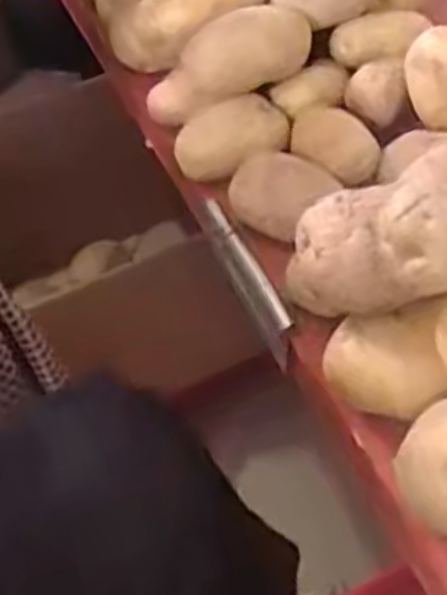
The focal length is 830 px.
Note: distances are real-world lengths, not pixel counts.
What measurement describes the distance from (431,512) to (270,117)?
26.0 cm

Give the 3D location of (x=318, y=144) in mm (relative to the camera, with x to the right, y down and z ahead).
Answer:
(57, -91, 491)

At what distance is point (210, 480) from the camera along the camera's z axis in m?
0.484

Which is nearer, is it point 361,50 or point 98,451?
point 98,451

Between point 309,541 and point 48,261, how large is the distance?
0.415m

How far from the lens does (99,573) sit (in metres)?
0.459

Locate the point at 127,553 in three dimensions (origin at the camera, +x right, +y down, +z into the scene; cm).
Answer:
(-4.9, 13.0, 46.3)

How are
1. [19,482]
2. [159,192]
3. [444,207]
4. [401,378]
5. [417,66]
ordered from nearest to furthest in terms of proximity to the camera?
[444,207] < [401,378] < [19,482] < [417,66] < [159,192]

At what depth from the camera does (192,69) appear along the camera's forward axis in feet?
1.666

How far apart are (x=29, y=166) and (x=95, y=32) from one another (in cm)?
22.3

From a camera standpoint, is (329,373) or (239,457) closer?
(329,373)

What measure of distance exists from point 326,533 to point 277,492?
0.190 feet

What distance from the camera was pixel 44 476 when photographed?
0.438 m

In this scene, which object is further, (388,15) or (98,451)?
(388,15)

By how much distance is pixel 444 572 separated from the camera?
37.2cm

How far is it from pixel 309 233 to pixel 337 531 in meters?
0.508

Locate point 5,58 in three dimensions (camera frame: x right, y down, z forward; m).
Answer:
(-0.283, -0.308, 1.051)

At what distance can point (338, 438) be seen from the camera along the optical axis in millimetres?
817

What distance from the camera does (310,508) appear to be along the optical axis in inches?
32.51

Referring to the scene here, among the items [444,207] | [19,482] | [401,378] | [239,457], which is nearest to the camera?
[444,207]

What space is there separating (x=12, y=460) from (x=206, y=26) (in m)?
0.272

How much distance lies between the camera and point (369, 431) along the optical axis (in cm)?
39.7

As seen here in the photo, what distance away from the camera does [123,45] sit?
0.561 m
